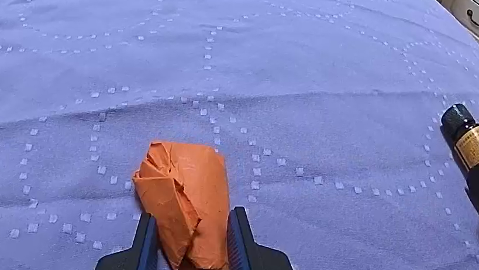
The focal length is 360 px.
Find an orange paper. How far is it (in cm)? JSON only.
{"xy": [181, 184], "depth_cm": 12.5}
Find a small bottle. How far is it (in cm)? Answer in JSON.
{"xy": [467, 136], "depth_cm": 15.9}
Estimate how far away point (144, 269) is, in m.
0.09
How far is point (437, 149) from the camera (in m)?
0.17
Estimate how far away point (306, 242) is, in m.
0.13
